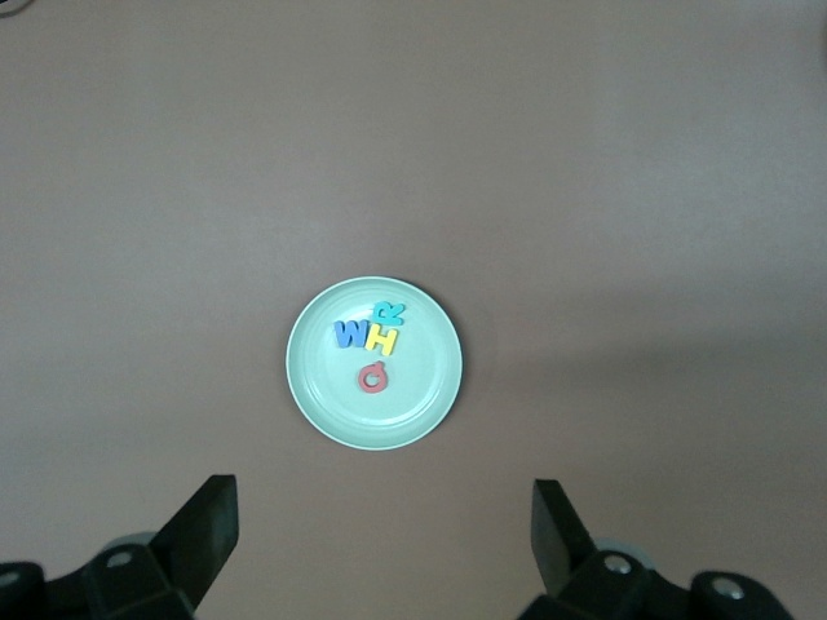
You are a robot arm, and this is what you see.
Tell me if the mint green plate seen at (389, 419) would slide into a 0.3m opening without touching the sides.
Yes
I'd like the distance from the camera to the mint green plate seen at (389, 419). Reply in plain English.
From the viewpoint of this photo, the mint green plate seen at (389, 419) is 0.595m away.
